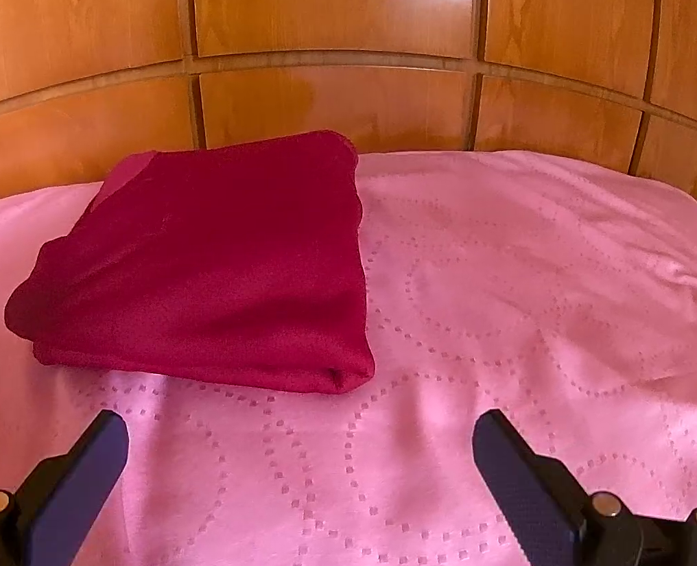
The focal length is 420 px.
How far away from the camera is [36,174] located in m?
0.492

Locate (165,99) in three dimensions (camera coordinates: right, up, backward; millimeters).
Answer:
(-235, 246, -487)

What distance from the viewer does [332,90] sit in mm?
527

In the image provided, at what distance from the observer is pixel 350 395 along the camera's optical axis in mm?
230

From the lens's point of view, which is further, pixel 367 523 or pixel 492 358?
pixel 492 358

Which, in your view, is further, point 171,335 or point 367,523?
point 171,335

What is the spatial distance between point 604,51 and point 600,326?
537mm

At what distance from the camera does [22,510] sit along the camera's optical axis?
53 mm

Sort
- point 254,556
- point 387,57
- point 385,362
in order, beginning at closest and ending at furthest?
point 254,556 < point 385,362 < point 387,57

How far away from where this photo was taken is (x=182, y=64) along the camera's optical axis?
0.465 meters

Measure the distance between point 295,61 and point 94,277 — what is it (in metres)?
0.408

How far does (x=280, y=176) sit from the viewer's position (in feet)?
1.031

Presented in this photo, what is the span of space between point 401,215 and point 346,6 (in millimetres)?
296

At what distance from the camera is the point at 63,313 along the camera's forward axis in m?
0.196

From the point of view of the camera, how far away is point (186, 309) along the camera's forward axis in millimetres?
210

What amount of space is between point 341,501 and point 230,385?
0.303 feet

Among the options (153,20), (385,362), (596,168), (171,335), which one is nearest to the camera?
(171,335)

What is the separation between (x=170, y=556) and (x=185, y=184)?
0.832 ft

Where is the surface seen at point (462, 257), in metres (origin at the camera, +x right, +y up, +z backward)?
(0.098, 0.022, -0.355)

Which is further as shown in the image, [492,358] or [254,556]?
[492,358]

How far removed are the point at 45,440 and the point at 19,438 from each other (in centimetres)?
2.1

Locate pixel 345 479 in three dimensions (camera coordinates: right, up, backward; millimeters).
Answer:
(0, -93, -187)

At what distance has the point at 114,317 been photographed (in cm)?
19.9
